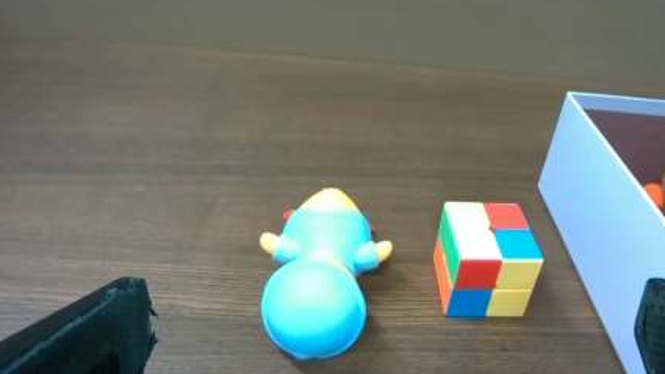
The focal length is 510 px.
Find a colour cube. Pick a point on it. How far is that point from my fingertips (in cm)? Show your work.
Where the fingertips would meet: at (392, 303), depth ~ 9.5 cm
Colour cube: at (487, 254), depth ~ 28.2 cm
Ahead = object depth - fingertip depth = 28.2 - 9.5 = 18.7 cm
Right of the fingertips ~ 5.1 cm
Down from the fingertips ~ 3.9 cm
Total distance = sqrt(ahead**2 + right**2 + down**2) = sqrt(18.7**2 + 5.1**2 + 3.9**2) = 19.8 cm
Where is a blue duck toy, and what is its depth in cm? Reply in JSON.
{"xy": [313, 309], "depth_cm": 24.7}
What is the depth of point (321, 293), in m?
0.251
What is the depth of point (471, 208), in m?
0.317
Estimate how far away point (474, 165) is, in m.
0.452
